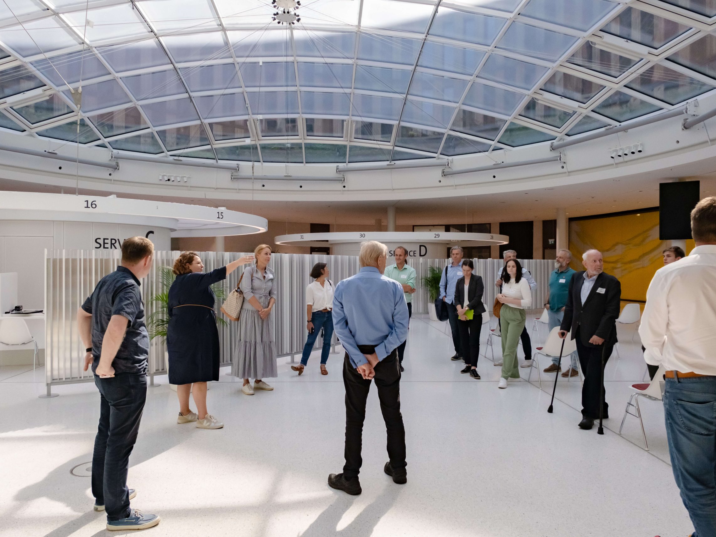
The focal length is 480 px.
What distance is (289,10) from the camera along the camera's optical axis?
11957 millimetres

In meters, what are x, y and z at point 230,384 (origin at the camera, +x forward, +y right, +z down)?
(6.79, -1.81, 1.64)

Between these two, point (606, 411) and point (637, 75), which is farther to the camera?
point (637, 75)

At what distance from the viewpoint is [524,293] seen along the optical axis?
6.65 metres

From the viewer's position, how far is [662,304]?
8.42 ft

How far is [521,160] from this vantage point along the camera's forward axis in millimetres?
17745

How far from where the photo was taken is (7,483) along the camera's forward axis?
360 cm

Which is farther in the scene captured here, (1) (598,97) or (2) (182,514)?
(1) (598,97)

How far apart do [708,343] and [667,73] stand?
42.1ft

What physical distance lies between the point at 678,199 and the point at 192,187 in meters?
17.1

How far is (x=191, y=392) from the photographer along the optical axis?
627 centimetres

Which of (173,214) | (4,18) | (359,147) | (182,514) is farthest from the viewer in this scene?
(359,147)

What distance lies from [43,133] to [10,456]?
52.9 ft

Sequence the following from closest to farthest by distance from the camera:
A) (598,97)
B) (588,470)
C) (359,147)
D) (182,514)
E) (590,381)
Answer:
(182,514), (588,470), (590,381), (598,97), (359,147)

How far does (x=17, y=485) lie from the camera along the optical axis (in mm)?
3551

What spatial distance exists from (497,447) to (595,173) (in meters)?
14.0

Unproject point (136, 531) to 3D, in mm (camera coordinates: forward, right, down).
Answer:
(2945, -1371, 1626)

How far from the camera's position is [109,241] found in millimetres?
10351

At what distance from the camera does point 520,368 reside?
819 centimetres

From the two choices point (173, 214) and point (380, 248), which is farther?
point (173, 214)

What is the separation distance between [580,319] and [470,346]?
257 centimetres

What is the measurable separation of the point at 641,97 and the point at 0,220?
15.8m

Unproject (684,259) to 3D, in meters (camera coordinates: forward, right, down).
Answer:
(2.61, 1.72, -0.05)
